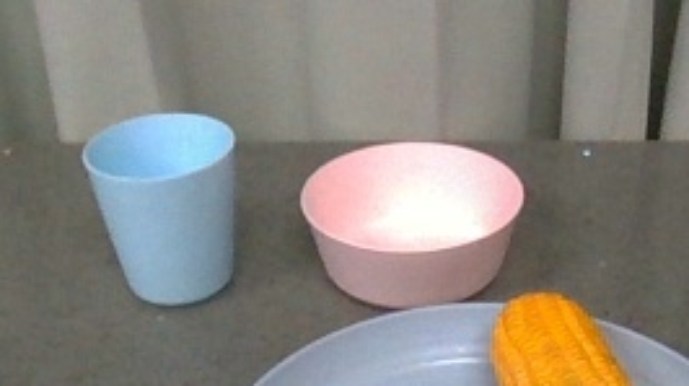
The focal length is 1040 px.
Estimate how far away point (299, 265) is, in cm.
59.0
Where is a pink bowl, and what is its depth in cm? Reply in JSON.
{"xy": [413, 218], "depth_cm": 60.8}
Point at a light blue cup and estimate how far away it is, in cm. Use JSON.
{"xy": [169, 198], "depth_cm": 50.6}
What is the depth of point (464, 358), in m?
0.490
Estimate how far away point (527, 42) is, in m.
0.705
